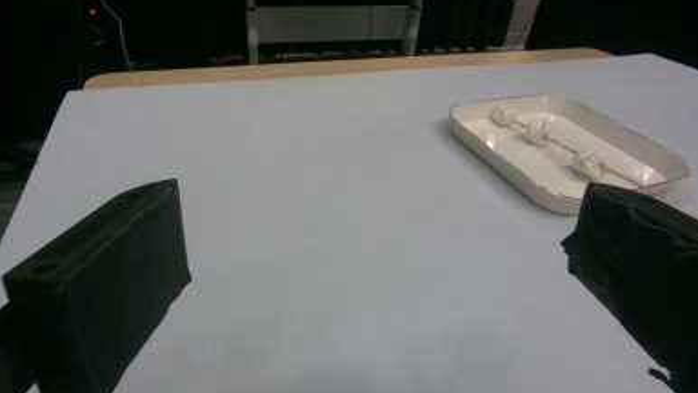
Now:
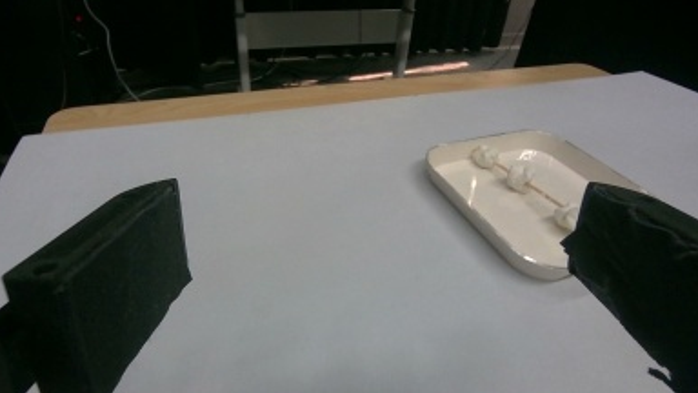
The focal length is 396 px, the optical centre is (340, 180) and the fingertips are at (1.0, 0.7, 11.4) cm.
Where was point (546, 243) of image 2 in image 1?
[565, 184]
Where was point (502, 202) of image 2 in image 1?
[522, 154]
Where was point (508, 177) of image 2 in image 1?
[526, 132]
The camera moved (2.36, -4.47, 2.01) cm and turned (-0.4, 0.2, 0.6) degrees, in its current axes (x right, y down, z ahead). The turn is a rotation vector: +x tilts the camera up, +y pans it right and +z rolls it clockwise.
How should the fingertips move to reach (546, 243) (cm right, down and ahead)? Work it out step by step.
Match in image 1: (565, 184)
Lens distortion: small
With the camera's turn undone = (565, 184) rotated by (0.4, -0.2, -0.6) degrees = (563, 179)
Parallax in y = 179 - 243 = -64 px
Pixels from centre = 179 - 180 = -1 px
Depth = (focal length * move down - pixels from centre * move ahead) / parallax = (396 * (-4.47) - (-1) * 2.01) / (-64) = (-1770.12 - (-2.01)) / (-64) = -1768.11 / (-64) = 27.6 cm
Right of the camera = (x - centre x) * depth / focal length = (546 - 340) * 27.6 / 396 = 14.4 cm
Down from the camera = (y - centre y) * depth / focal length = (243 - 180) * 27.6 / 396 = 4.4 cm
From the fingertips = (right, down, depth) - fingertips = (14.4, 4.4, 27.6) - (1.0, 0.7, 11.4) = (13.4, 3.7, 16.2) cm
Would closing now pinch that exact spot? no
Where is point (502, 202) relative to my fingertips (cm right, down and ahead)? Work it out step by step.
Match in image 1: (522, 154)
Lens distortion: small
With the camera's turn undone = (522, 154) rotated by (0.4, -0.2, -0.6) degrees = (520, 149)
Parallax in y = 149 - 202 = -53 px
Pixels from centre = 149 - 180 = -31 px
Depth = (focal length * move down - pixels from centre * move ahead) / parallax = (396 * (-4.47) - (-31) * 2.01) / (-53) = (-1770.12 - (-62.31)) / (-53) = -1707.81 / (-53) = 32.2 cm
Right of the camera = (x - centre x) * depth / focal length = (502 - 340) * 32.2 / 396 = 13.2 cm
Down from the camera = (y - centre y) * depth / focal length = (202 - 180) * 32.2 / 396 = 1.8 cm
From the fingertips = (right, down, depth) - fingertips = (13.2, 1.8, 32.2) - (1.0, 0.7, 11.4) = (12.2, 1.1, 20.8) cm
Would closing now pinch that exact spot? no
